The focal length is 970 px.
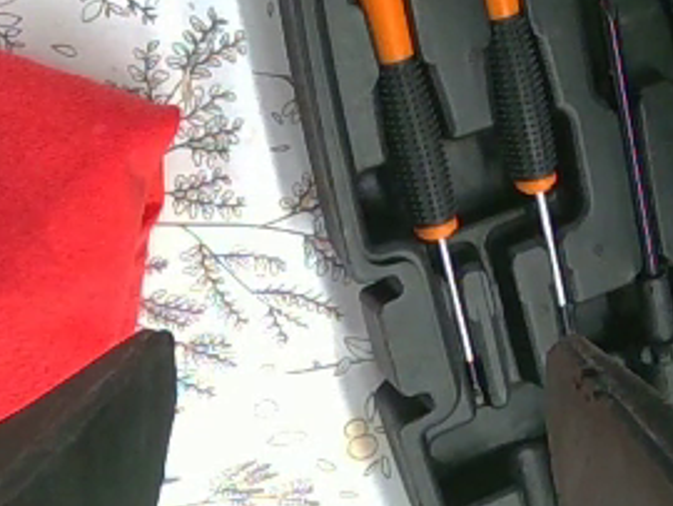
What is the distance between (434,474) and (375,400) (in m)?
0.026

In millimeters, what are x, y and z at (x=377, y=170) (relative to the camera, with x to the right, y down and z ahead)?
(10, -20, 239)

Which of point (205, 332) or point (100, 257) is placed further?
point (205, 332)

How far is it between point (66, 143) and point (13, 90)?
1.6 centimetres

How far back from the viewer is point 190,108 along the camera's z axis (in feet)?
0.799

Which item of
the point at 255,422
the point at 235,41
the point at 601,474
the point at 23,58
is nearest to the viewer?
the point at 601,474

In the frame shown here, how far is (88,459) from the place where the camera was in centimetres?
10.8

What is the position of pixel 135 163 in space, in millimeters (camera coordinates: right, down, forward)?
(-45, -20, 220)

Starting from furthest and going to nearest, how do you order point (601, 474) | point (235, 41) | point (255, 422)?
point (255, 422) > point (235, 41) > point (601, 474)

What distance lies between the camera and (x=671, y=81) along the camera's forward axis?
0.263m

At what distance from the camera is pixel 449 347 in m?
0.250

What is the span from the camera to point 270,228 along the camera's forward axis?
25.7 cm

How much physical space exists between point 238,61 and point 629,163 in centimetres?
10.7

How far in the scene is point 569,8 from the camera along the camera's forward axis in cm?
24.3

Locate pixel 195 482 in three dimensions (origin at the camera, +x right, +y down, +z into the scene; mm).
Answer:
(-38, 62, 267)

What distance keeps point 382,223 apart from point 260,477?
0.274 ft

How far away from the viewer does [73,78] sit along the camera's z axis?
0.718 ft

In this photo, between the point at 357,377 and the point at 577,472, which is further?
the point at 357,377

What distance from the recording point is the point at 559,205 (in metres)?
0.259

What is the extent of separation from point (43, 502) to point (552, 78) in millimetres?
187

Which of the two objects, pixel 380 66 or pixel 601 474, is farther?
pixel 380 66

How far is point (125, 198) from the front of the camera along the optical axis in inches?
8.69

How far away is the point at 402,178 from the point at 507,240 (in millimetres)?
36
